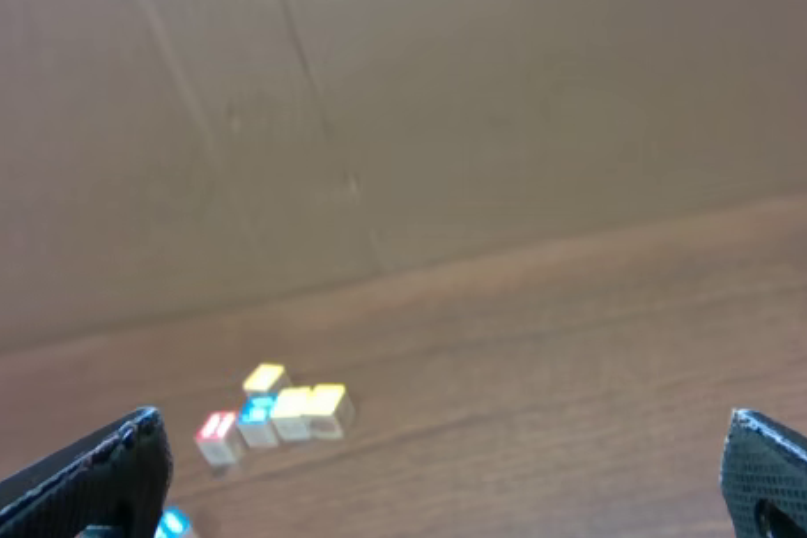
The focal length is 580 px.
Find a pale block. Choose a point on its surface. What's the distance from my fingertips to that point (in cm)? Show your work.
Where the fingertips would meet: at (441, 442), depth ≈ 9.5 cm
Pale block: at (328, 413), depth ≈ 47.0 cm
Ahead = object depth − fingertip depth = 47.0 − 9.5 = 37.5 cm
Right of the fingertips ≈ -9.4 cm
Down from the fingertips ≈ 11.4 cm
Distance = √(ahead² + right² + down²) = √(37.5² + (-9.4)² + 11.4²) = 40.3 cm
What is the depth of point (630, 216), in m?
0.656
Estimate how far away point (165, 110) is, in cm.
62.5
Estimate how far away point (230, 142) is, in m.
0.638
